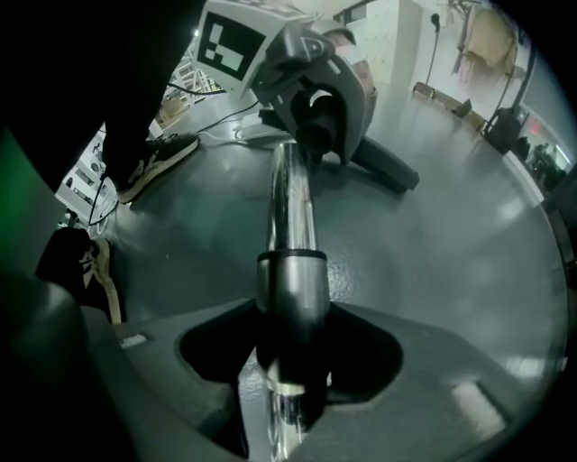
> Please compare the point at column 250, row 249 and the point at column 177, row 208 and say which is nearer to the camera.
The point at column 250, row 249.
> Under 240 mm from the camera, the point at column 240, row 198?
Yes.
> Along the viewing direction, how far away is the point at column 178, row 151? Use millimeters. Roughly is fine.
262 mm.
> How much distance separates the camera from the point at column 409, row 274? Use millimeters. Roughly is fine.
115 mm.
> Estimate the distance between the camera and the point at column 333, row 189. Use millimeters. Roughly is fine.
173 mm.
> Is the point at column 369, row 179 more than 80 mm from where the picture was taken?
Yes.
